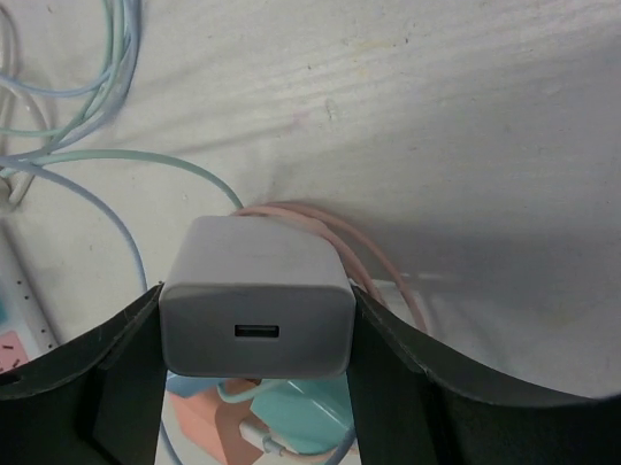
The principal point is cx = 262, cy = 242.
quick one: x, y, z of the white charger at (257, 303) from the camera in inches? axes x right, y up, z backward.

-0.1, -0.6, -4.5

